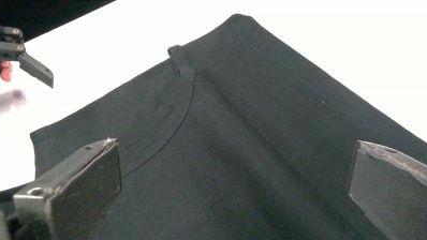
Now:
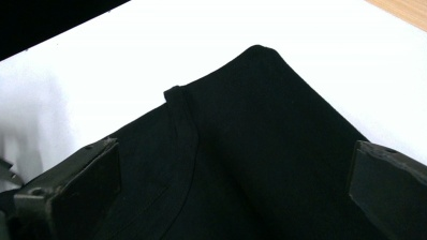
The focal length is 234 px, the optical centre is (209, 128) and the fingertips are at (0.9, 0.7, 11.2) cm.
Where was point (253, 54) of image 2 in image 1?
[235, 19]
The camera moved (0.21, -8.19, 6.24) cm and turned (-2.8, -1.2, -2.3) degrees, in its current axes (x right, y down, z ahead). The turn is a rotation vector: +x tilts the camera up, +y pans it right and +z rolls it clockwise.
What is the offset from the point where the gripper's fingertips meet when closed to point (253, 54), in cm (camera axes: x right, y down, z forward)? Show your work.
In image 1: (235, 19)
Lens distortion: small
Corrected for the turn = (235, 19) rotated by (2.8, 1.2, 2.3) degrees = (245, 6)
Shift in y = 6 - 54 = -48 px
Pixels from centre = 6 - 128 = -122 px
Depth = (focal length * move down - pixels from centre * move ahead) / shift = (234 * (-8.19) - (-122) * 6.24) / (-48) = (-1916.46 - (-761.28)) / (-48) = -1155.18 / (-48) = 24.1 cm
Right of the camera = (x - centre x) * depth / focal length = (253 - 209) * 24.1 / 234 = 4.5 cm
Down from the camera = (y - centre y) * depth / focal length = (54 - 128) * 24.1 / 234 = -7.6 cm
Offset = (right, down, depth) - fingertips = (4.5, -7.6, 24.1) - (0.9, 0.7, 11.2) = (3.6, -8.3, 12.9) cm
Between the fingers? no
